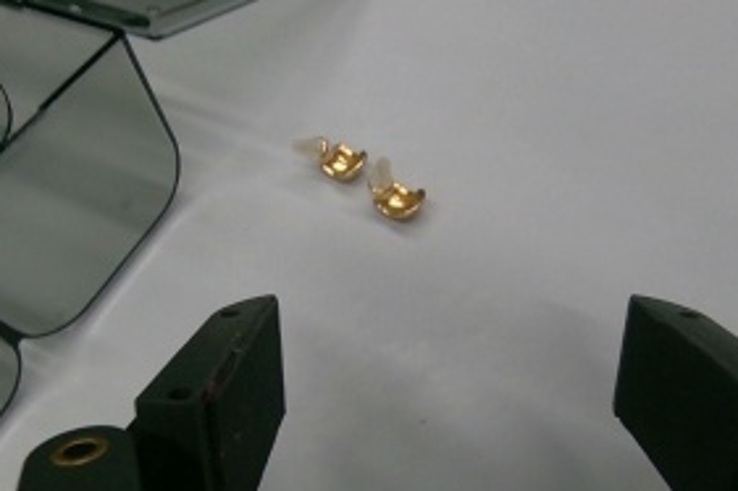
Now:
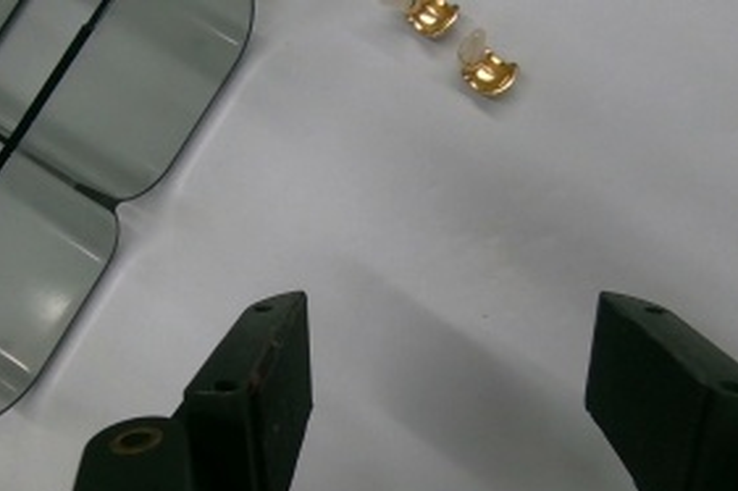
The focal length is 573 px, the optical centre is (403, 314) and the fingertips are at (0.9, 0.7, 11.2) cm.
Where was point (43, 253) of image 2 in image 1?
out of view
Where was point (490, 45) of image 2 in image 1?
[396, 178]
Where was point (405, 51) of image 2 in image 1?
[321, 194]
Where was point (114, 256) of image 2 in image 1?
[12, 400]
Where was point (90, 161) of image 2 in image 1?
out of view
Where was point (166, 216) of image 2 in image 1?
[78, 358]
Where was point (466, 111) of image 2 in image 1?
[381, 235]
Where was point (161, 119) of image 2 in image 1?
[80, 265]
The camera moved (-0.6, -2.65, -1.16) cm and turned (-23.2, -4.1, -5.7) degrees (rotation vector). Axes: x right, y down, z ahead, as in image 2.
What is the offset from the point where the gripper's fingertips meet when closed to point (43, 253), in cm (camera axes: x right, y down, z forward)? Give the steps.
Match in image 1: out of view, so can't triangulate
Depth by eye ≈ 14.1 cm
Right of the camera = (x - centre x) × depth / focal length = (43 - 403) × 14.1 / 573 = -8.9 cm
Down from the camera = (y - centre y) × depth / focal length = (253 - 314) × 14.1 / 573 = -1.5 cm
From the fingertips = (right, down, depth) - fingertips = (-8.9, -1.5, 14.1) - (0.9, 0.7, 11.2) = (-9.8, -2.2, 2.9) cm
Between the fingers? no
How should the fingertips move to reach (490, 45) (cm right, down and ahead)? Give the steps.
Match in image 1: (396, 178)
Lens distortion: small
Without the rotation = (396, 178) rotated by (23.2, 4.1, 5.7) degrees = (470, -109)
Shift in y = -109 - 45 = -154 px
Pixels from centre = -109 - 314 = -423 px
Depth = (focal length × move down - pixels from centre × move ahead) / shift = (573 × (-2.65) - (-423) × (-1.16)) / (-154) = (-1518.45 - 490.68) / (-154) = -2009.13 / (-154) = 13.0 cm
Right of the camera = (x - centre x) × depth / focal length = (490 - 403) × 13.0 / 573 = 2.0 cm
Down from the camera = (y - centre y) × depth / focal length = (45 - 314) × 13.0 / 573 = -6.1 cm
From the fingertips = (right, down, depth) - fingertips = (2.0, -6.1, 13.0) - (0.9, 0.7, 11.2) = (1.1, -6.8, 1.8) cm
Between the fingers? no
